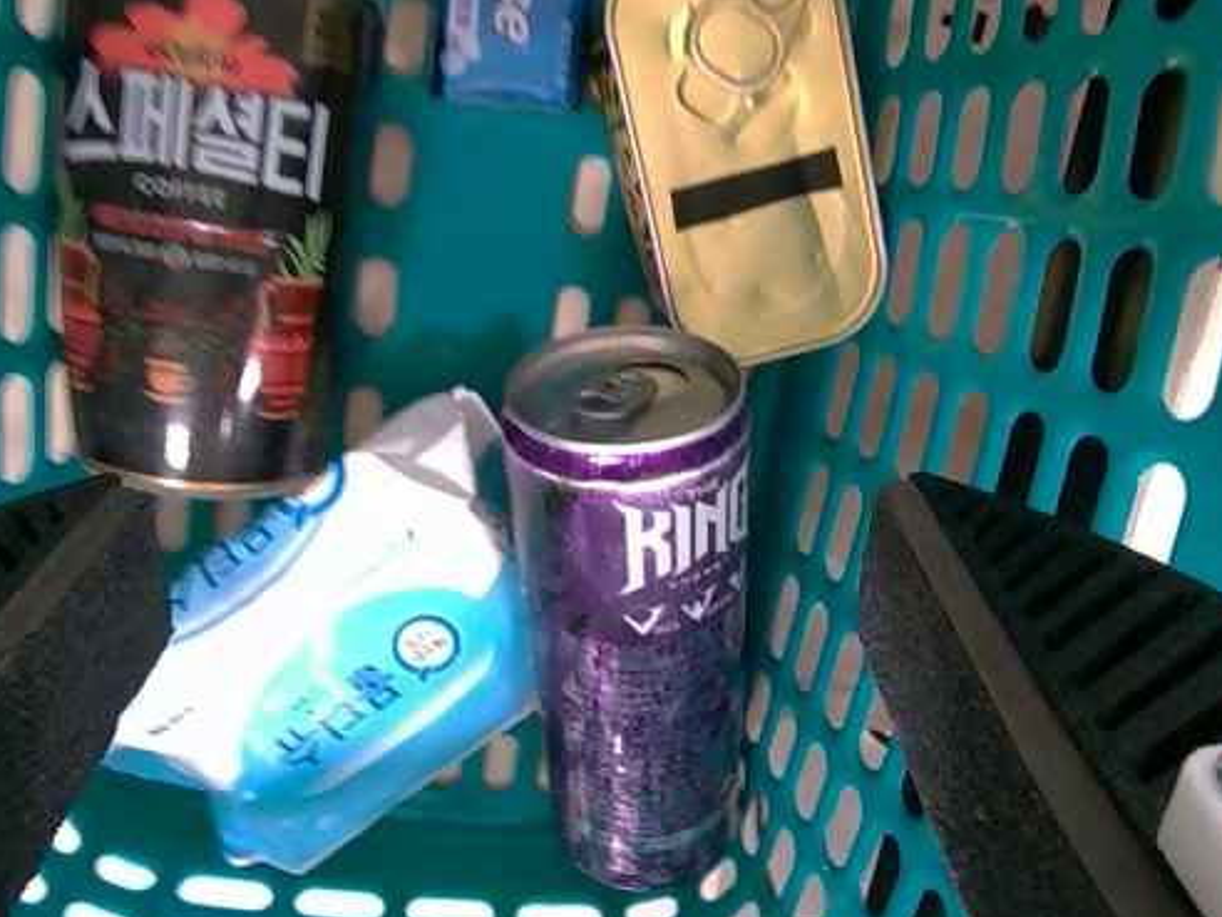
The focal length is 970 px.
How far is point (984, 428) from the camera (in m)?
0.20
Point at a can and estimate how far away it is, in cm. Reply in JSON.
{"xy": [627, 431], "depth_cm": 19.9}
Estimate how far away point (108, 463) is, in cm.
22.2
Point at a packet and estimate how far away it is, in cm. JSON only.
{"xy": [346, 654], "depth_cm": 25.7}
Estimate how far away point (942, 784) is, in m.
0.09
